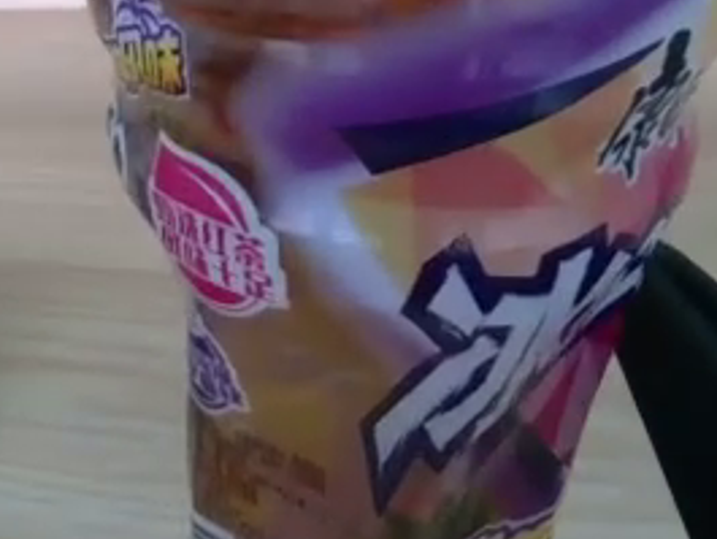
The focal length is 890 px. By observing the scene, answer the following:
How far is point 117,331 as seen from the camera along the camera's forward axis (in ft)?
0.79

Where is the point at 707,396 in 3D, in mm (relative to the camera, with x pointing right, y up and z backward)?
(37, -14, -104)

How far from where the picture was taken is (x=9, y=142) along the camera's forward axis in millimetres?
317

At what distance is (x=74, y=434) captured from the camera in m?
0.21

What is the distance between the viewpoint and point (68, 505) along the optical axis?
0.20m

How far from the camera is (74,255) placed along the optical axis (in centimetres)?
26.5

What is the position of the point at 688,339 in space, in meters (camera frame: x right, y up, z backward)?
(0.036, -0.008, -0.108)

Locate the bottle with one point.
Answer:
(409,348)

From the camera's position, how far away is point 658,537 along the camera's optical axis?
0.642 feet

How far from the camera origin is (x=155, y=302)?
25.0 cm

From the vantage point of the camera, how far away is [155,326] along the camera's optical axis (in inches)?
9.52
